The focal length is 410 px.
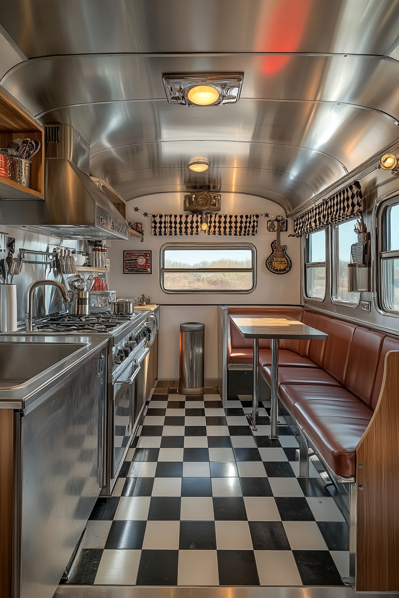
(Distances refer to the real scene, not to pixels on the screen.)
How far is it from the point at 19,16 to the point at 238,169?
3.09 metres

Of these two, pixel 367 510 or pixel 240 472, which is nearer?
pixel 367 510

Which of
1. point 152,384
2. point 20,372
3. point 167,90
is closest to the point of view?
point 20,372

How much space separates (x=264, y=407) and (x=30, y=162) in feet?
11.7

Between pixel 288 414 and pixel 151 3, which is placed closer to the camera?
pixel 151 3

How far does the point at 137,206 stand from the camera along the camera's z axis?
582 centimetres

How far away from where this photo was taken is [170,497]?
2660 millimetres

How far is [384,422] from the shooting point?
185cm

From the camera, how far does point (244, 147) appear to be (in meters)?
3.84

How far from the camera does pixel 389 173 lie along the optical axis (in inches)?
123

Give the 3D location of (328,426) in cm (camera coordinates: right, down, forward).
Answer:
(74, 73, 231)

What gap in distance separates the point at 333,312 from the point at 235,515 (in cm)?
264

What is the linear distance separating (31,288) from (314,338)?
2.07 meters

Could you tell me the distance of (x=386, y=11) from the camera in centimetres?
178

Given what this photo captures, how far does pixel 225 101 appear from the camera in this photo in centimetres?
272

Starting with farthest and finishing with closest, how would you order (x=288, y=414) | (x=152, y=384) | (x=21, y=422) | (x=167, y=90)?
1. (x=152, y=384)
2. (x=288, y=414)
3. (x=167, y=90)
4. (x=21, y=422)

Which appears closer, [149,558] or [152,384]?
[149,558]

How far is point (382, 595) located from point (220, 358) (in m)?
3.80

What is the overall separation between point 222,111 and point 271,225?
3.02m

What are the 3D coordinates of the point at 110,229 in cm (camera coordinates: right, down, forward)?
(-72, -57, 330)

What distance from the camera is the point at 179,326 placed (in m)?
5.79

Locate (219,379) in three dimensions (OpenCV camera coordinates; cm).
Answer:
(27, 109, 550)

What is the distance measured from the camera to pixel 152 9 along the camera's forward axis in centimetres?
182
